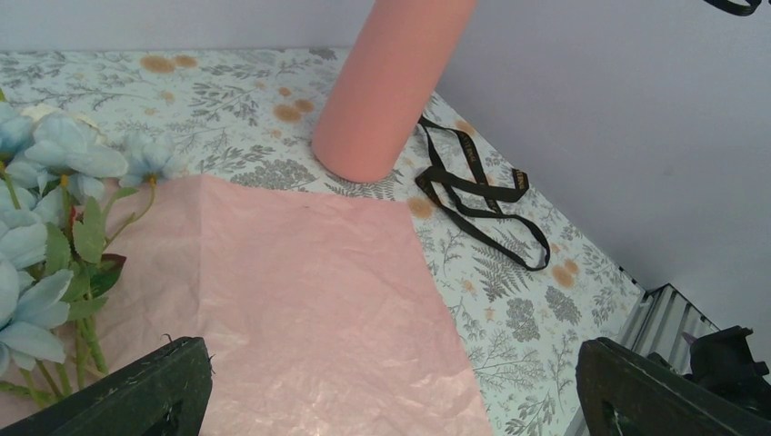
Query: Suppose the salmon-pink vase seen at (408, 38) and the leaf seen at (84, 308) were aligned directly in front of the lens, one behind the other. Which would be hidden, the leaf seen at (84, 308) or the salmon-pink vase seen at (408, 38)?
Result: The salmon-pink vase
Query: In a mirror-image copy of the picture, is the salmon-pink vase seen at (408, 38) farther left than the fuzzy green stem seen at (55, 386)?
Result: Yes
Query: Approaching the leaf seen at (84, 308) to sweep it over to the salmon-pink vase seen at (408, 38): come at it from the right or left, in camera terms?
Result: Left
Query: In a top-to-bottom list of what's in the photo, would the leaf seen at (84, 308) be placed after the fuzzy green stem seen at (55, 386)?
Result: No
